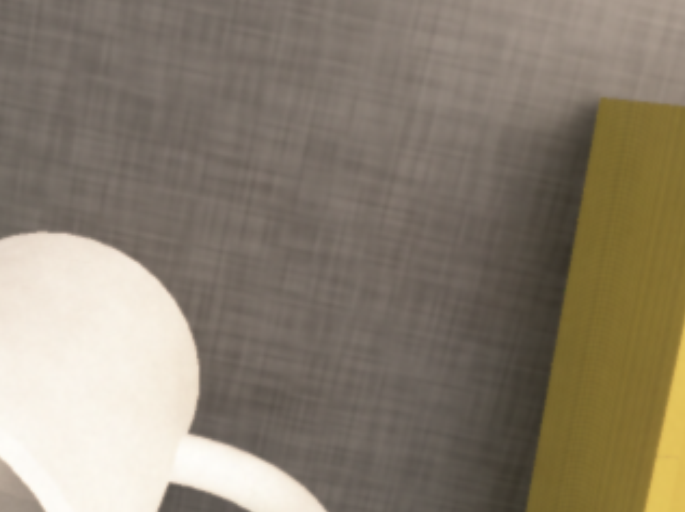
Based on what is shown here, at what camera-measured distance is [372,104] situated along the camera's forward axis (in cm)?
17.0

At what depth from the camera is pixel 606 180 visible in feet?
0.53

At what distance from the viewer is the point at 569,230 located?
0.18 meters

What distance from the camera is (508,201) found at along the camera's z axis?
0.18 meters

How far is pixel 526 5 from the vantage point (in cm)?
16.6

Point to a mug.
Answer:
(55, 407)

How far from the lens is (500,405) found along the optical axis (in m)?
0.19

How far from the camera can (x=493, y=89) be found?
0.558ft

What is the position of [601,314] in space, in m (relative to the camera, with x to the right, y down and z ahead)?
(0.050, 0.011, 0.157)

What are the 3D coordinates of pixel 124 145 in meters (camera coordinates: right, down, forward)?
(-0.047, -0.024, 0.171)

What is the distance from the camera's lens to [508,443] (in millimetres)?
188
